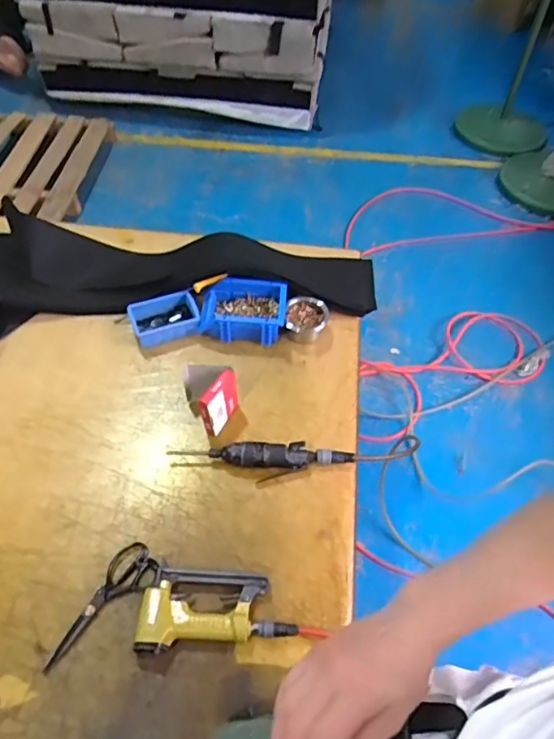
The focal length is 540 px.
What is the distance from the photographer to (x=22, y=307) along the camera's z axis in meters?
1.20

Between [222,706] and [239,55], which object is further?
[239,55]

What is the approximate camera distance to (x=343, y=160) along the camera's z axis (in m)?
2.49

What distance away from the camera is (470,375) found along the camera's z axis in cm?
181.6

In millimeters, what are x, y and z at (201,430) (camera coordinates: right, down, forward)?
(-149, 119, 1057)

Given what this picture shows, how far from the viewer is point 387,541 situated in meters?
1.48

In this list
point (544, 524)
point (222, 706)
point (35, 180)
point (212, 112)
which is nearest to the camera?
point (544, 524)

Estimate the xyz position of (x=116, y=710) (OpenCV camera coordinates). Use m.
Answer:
(-0.232, 0.493, 0.779)

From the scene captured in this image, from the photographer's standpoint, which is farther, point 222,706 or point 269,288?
point 269,288

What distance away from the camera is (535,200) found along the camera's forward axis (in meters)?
2.32

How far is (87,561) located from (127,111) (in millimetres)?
2296

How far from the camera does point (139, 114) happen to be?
2558 millimetres

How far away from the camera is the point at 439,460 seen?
1.67 meters

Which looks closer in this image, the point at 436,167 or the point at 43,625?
the point at 43,625

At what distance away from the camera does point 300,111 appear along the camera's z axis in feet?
8.02

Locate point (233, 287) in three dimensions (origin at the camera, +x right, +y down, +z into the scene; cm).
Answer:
(-9.7, -18.2, 119.8)

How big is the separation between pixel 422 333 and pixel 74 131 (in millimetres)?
1728

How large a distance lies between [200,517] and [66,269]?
669 mm

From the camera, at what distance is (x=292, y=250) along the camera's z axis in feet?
4.41

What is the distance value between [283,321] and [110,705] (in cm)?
73.7

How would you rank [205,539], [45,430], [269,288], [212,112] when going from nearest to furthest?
[205,539] < [45,430] < [269,288] < [212,112]

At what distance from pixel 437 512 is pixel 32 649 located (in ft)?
3.51

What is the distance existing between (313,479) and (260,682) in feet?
1.11
